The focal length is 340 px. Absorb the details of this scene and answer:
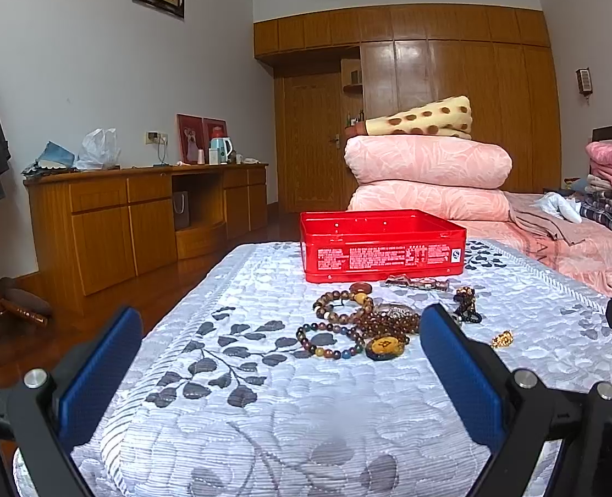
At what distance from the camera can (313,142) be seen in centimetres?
434.8

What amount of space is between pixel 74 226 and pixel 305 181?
3448mm

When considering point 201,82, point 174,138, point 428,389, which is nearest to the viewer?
point 428,389

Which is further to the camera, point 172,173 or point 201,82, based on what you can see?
point 201,82

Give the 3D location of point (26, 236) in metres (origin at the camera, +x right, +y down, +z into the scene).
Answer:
(-1.558, -0.024, 1.418)

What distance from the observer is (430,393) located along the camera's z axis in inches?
8.96

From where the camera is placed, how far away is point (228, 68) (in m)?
3.266

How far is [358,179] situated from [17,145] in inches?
70.92

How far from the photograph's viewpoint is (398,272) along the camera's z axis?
1.574 ft

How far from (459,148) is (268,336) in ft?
3.666

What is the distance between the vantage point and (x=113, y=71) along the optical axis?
1.858m

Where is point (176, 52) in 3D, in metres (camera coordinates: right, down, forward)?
(-1.128, -1.706, 2.450)

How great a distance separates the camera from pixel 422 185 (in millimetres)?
1215

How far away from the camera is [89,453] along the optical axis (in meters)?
0.155

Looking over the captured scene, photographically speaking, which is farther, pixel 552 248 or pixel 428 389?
pixel 552 248

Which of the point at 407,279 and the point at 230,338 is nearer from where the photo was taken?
the point at 230,338

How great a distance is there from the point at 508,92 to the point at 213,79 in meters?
3.228

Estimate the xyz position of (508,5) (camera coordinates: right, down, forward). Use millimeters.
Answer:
(2483, -2732, 2664)

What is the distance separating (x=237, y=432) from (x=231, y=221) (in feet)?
8.610

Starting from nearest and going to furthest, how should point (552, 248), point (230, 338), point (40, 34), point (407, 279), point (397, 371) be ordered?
point (397, 371) → point (230, 338) → point (407, 279) → point (552, 248) → point (40, 34)

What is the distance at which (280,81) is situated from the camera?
430.9cm

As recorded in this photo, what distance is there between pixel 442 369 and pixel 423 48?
4009mm

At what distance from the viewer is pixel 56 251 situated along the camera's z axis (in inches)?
55.19
